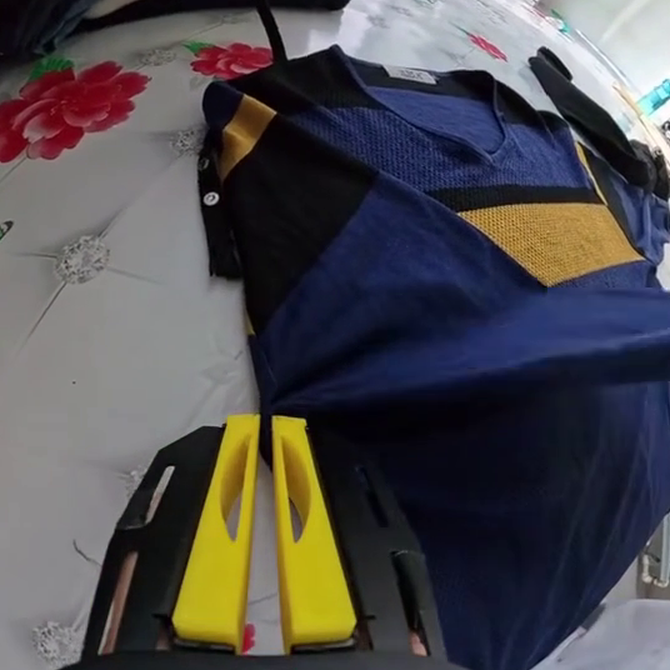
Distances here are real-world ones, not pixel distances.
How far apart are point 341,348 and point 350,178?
0.530 feet

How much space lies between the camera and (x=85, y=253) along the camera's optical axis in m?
0.226

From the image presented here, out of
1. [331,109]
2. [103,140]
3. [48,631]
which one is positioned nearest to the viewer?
[48,631]

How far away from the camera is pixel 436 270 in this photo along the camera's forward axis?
298mm

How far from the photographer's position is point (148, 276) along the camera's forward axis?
0.771 feet

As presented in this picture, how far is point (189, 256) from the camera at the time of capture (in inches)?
9.81

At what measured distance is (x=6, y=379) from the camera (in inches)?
7.04

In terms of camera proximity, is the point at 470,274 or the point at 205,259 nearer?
the point at 205,259

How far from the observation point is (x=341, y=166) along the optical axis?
1.005 ft

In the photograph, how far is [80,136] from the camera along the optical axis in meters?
0.261

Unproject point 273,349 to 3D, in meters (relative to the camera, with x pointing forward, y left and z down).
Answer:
(0.234, 0.041, 0.009)

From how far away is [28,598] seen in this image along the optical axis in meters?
0.132

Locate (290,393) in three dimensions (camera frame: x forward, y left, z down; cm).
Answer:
(22.9, 2.9, 3.8)

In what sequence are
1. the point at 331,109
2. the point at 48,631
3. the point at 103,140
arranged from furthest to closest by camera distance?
1. the point at 331,109
2. the point at 103,140
3. the point at 48,631

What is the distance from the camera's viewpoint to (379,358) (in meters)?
0.251

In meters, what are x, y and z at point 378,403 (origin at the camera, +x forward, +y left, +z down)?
(0.227, -0.029, 0.043)

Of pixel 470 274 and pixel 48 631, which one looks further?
pixel 470 274

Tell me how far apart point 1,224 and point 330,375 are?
0.309 meters

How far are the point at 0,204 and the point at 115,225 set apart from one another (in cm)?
13.0

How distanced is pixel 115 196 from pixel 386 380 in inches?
10.19

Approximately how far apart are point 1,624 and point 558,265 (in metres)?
0.636

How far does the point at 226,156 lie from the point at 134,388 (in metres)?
0.198
